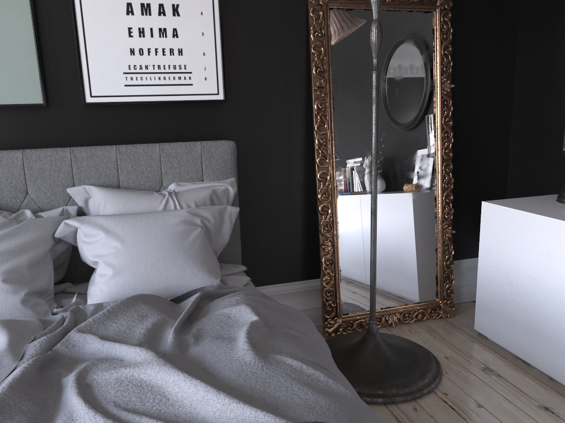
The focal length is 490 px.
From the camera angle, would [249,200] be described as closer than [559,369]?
No

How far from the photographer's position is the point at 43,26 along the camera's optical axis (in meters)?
2.57

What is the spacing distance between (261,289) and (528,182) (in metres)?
2.03

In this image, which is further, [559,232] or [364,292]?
[364,292]

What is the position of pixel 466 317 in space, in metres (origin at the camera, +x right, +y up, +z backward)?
(1.29, -0.68, -3.44)

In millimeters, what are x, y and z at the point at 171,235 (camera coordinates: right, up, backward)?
(-521, -67, -2291)

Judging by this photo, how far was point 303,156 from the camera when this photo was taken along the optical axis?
3.14m

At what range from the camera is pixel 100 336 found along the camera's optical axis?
5.62ft

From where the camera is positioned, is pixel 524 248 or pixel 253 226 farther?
pixel 253 226

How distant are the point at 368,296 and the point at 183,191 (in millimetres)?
1413

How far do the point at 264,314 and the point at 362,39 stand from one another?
1941 millimetres

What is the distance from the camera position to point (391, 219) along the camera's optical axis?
325 centimetres

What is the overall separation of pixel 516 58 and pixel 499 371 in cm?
217

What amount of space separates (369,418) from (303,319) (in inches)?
32.1

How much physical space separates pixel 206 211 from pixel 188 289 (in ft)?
1.43

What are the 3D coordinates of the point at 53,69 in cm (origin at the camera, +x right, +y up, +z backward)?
(-123, 82, -263)

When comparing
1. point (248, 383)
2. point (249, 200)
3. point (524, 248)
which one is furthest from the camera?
point (249, 200)

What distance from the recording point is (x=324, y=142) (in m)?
3.03

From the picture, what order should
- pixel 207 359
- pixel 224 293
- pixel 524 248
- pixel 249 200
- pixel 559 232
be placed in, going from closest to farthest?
pixel 207 359, pixel 224 293, pixel 559 232, pixel 524 248, pixel 249 200

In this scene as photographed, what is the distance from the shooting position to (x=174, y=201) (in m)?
2.60

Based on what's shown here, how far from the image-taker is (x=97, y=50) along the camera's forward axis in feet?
8.61

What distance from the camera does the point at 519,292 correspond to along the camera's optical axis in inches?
108

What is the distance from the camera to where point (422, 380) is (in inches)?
101
